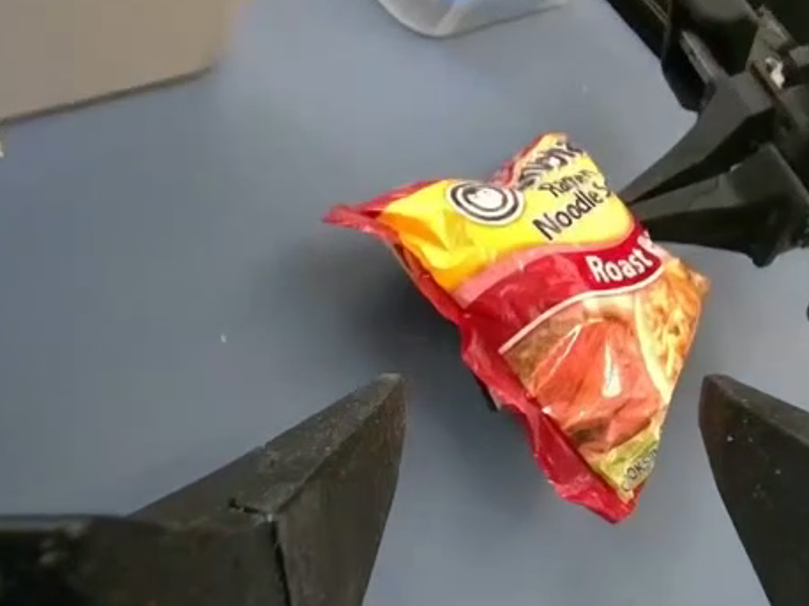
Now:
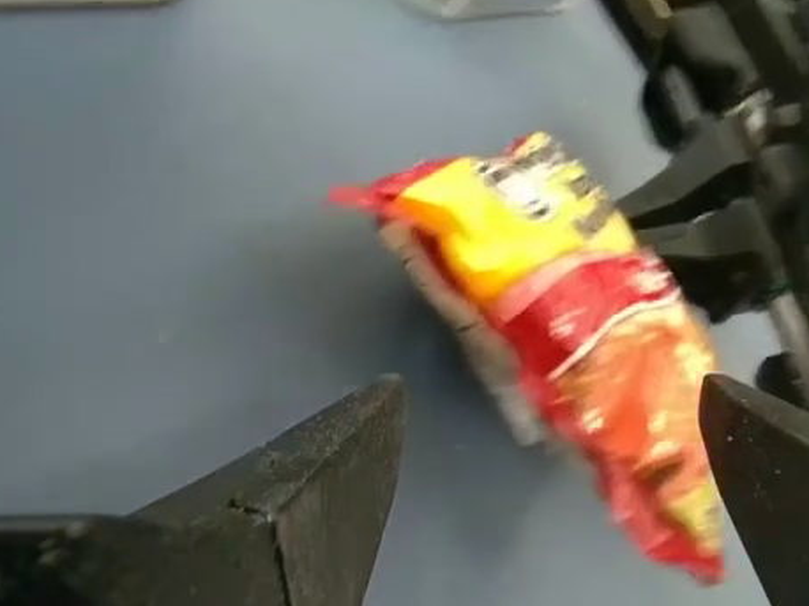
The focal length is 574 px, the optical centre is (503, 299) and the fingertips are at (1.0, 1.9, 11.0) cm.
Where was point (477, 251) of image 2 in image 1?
[443, 256]
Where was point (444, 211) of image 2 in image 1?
[419, 223]
